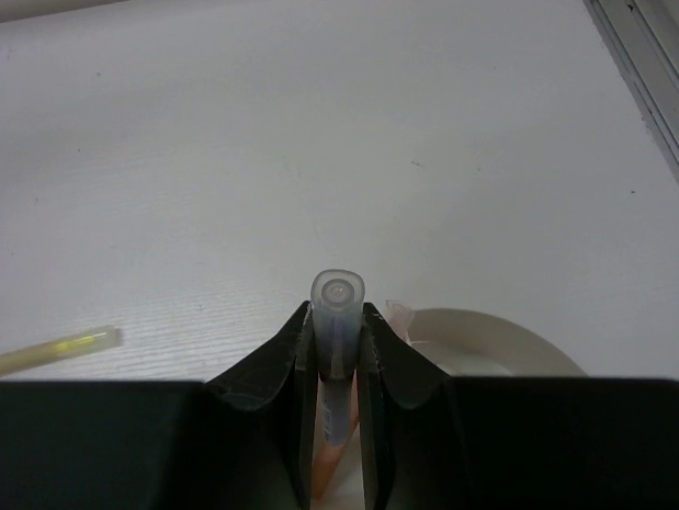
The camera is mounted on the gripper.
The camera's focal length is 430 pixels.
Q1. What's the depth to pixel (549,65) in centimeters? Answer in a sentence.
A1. It's 35 centimetres away.

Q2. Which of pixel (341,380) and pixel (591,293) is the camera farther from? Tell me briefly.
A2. Pixel (591,293).

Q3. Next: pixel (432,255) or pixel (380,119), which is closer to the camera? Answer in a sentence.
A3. Pixel (432,255) is closer to the camera.

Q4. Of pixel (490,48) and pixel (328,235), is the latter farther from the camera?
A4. No

